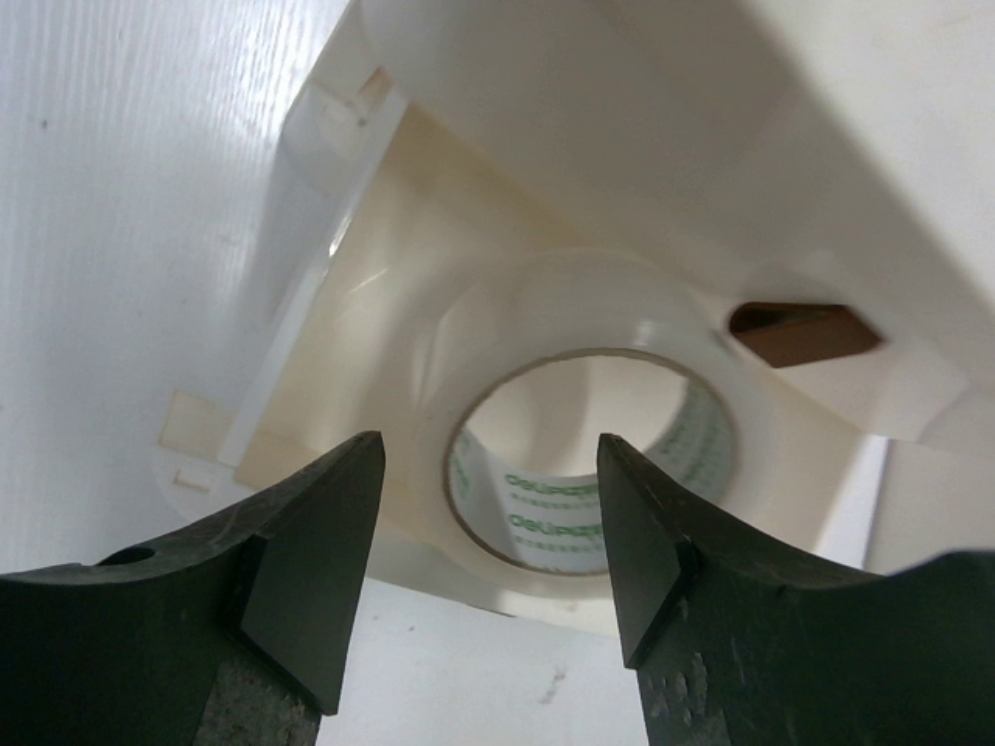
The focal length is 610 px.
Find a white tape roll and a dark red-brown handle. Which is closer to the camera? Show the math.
White tape roll: pixel (582, 453), depth ≈ 36.9 cm
Dark red-brown handle: pixel (802, 331), depth ≈ 15.6 cm
Depths: 15.6 < 36.9
Closer: dark red-brown handle
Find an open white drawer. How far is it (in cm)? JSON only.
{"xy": [352, 319], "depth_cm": 30.0}
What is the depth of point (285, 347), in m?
0.154
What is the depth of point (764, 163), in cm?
10.8
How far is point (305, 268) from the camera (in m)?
0.157
